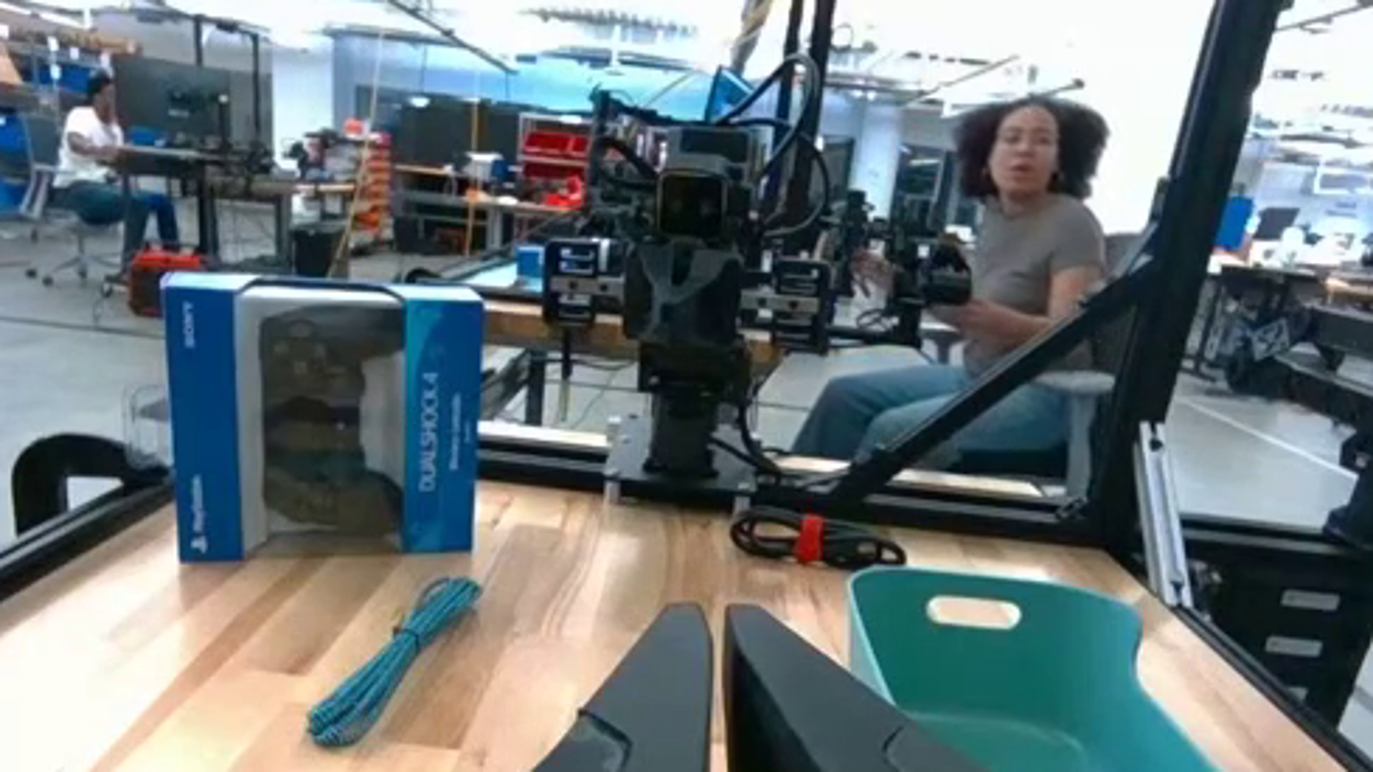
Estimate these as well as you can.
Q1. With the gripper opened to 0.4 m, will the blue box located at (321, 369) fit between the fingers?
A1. Yes.

